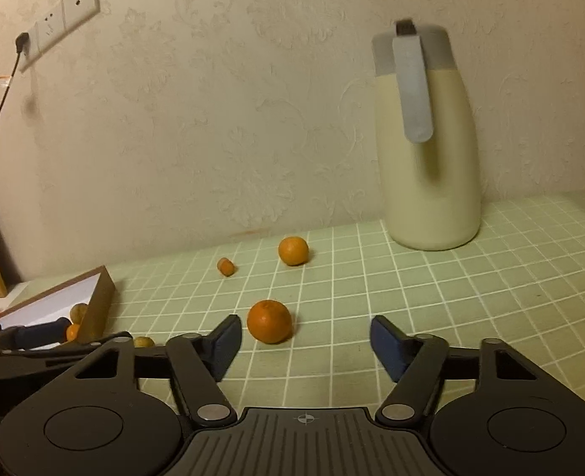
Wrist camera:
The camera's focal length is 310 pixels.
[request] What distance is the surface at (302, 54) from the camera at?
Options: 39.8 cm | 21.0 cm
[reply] 39.8 cm
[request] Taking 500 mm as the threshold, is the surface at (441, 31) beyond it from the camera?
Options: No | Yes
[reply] No
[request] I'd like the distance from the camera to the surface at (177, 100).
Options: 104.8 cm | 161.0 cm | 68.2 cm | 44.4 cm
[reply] 44.4 cm
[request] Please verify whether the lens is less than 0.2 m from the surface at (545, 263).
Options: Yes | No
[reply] No
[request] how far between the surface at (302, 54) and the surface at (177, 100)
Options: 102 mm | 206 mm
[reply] 206 mm
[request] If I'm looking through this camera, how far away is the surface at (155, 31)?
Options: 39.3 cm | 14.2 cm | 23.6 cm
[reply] 39.3 cm
